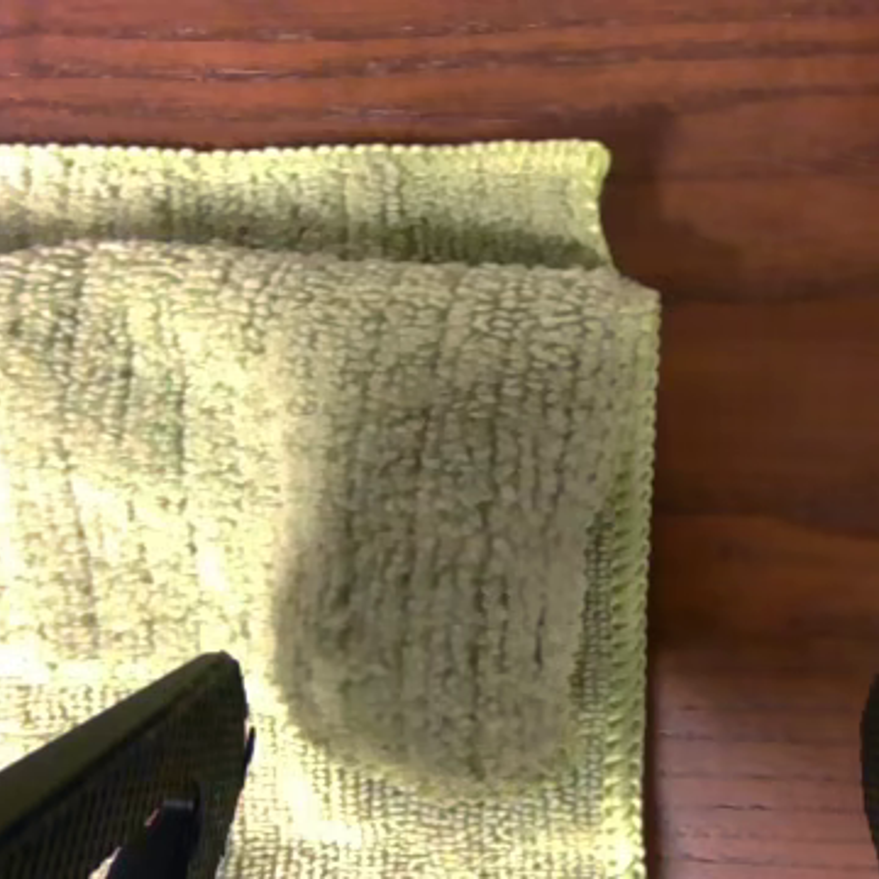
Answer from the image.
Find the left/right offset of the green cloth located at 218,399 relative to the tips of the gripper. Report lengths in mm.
Left: 42 mm.

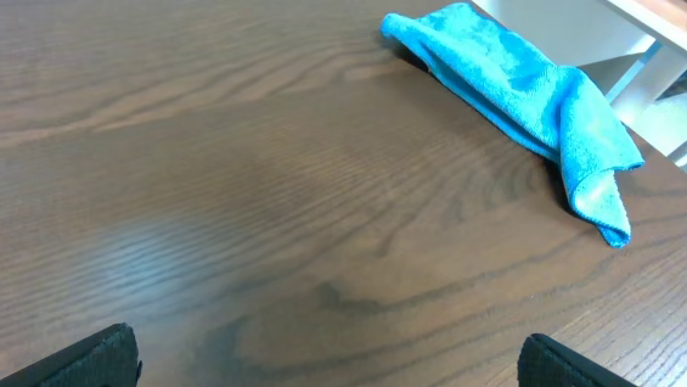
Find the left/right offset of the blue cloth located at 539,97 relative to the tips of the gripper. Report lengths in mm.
Right: 199 mm.

